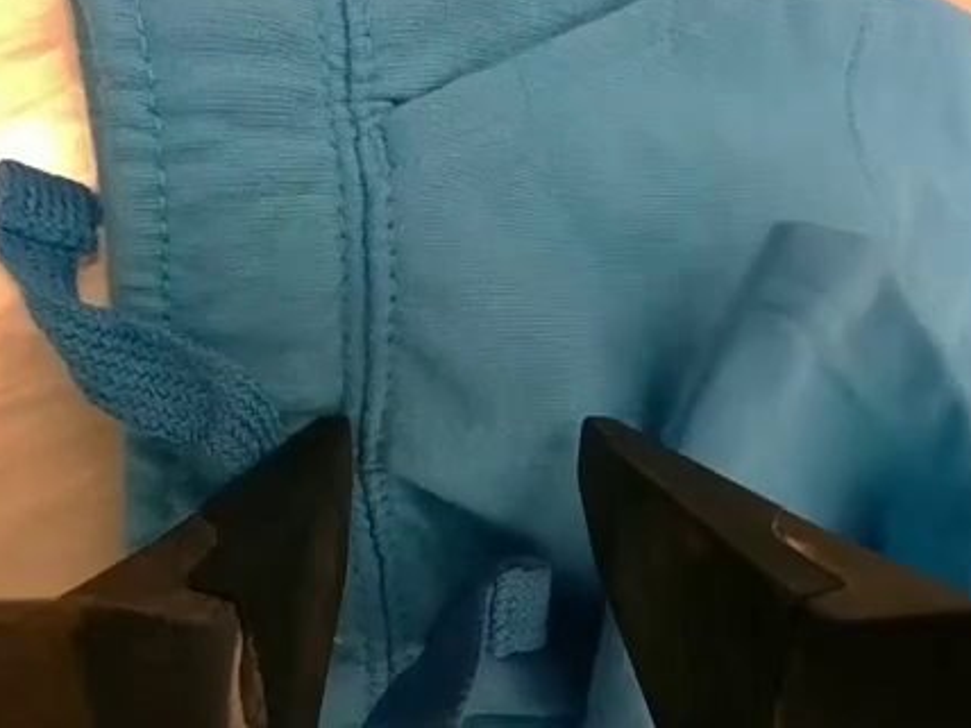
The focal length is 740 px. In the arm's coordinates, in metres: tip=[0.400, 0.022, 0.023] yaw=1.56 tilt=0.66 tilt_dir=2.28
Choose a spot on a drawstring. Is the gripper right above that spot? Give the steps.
Drawstring: at (153, 377)
Spot straight below the gripper: (436, 451)
Offset right in the picture ≈ -0.043 m
Offset up in the picture ≈ 0.012 m
Picture right, in the arm's axes = (cos(yaw), sin(yaw)) = (cos(1.56), sin(1.56)) = (0.011, 1.000)
Picture up, in the arm's axes = (-sin(yaw), cos(yaw)) = (-1.000, 0.011)
Move = offset right * picture right + offset up * picture up = -0.043 * (0.011, 1.000) + 0.012 * (-1.000, 0.011) = (-0.012, -0.043) m
Goal = tip + move = (0.400, 0.022) + (-0.012, -0.043) = (0.388, -0.021) m
Length of the move = sqrt((-0.012)^2 + (-0.043)^2) = 0.045 m
Lined up (within 0.02 m)? 0.045 >= 0.02, so no
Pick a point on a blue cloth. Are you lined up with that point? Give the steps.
Blue cloth: at (556, 168)
Spot straight below the gripper: (436, 451)
Offset right in the picture ≈ 0.027 m
Offset up in the picture ≈ 0.049 m
Picture right, in the arm's axes = (cos(yaw), sin(yaw)) = (cos(1.56), sin(1.56)) = (0.011, 1.000)
Picture up, in the arm's axes = (-sin(yaw), cos(yaw)) = (-1.000, 0.011)
Move = offset right * picture right + offset up * picture up = 0.027 * (0.011, 1.000) + 0.049 * (-1.000, 0.011) = (-0.049, 0.028) m
Goal = tip + move = (0.400, 0.022) + (-0.049, 0.028) = (0.351, 0.050) m
Length of the move = sqrt((-0.049)^2 + 0.028^2) = 0.056 m
Lined up (within 0.02 m)? 0.056 >= 0.02, so no
